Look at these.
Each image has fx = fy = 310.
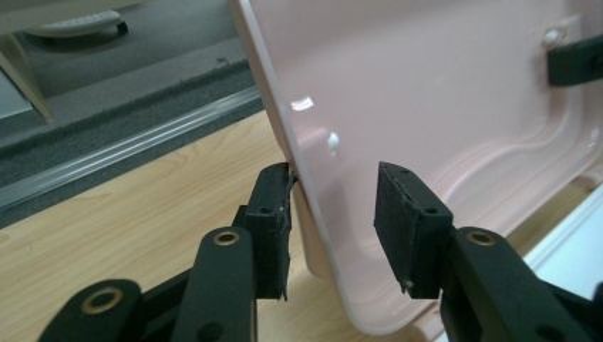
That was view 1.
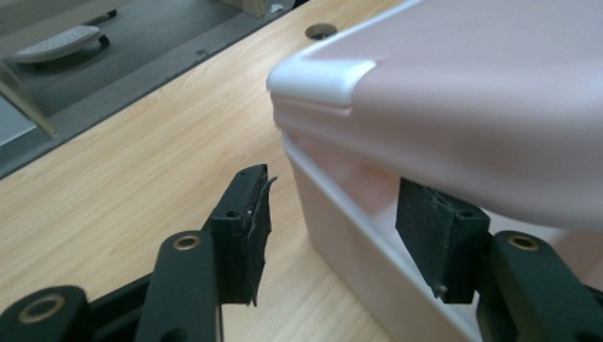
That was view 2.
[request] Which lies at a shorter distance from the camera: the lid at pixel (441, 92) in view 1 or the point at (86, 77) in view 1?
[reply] lid at pixel (441, 92) in view 1
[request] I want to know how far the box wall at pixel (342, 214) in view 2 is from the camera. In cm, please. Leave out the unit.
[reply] 16.2
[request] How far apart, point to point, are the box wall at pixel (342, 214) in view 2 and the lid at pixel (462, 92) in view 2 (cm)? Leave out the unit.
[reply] 10.2
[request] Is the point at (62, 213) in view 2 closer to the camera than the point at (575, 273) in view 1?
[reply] No.
